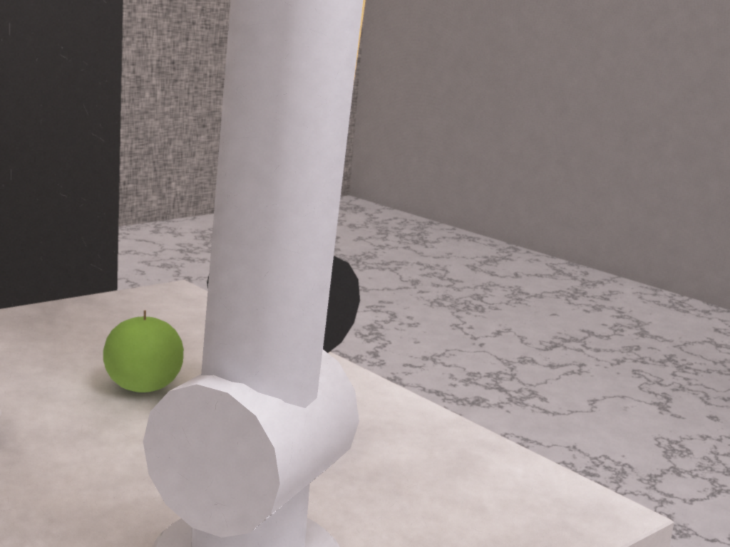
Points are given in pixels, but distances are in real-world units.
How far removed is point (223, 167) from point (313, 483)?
38.4cm

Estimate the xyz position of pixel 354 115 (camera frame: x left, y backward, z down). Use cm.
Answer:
(5.3, -540.9, -80.6)

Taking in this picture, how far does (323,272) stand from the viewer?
69.0 cm

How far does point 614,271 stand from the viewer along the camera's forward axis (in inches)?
176.63

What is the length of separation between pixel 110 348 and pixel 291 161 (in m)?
0.503

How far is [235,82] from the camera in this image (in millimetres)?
646

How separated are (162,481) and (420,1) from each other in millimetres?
4537

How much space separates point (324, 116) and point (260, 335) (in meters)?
0.146

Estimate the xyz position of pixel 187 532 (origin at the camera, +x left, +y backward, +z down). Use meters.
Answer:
(0.132, -0.789, 0.193)

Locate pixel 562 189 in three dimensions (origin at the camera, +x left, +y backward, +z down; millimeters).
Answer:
(-858, -4610, -368)

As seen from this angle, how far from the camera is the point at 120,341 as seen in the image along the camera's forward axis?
107.5cm

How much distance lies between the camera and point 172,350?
3.565 feet

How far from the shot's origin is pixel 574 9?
443.7 centimetres

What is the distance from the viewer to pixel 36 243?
1.547 metres

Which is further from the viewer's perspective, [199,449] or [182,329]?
[182,329]

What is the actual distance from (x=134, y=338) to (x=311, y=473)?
40.6 cm

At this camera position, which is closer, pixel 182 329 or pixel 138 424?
pixel 138 424

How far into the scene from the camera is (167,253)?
423.0 cm

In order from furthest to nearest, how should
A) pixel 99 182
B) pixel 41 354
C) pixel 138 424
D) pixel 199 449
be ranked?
pixel 99 182, pixel 41 354, pixel 138 424, pixel 199 449

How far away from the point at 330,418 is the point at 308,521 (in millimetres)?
124

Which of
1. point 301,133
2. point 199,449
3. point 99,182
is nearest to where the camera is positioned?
point 301,133

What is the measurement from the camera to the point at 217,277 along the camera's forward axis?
688mm

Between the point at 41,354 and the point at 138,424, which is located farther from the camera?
the point at 41,354
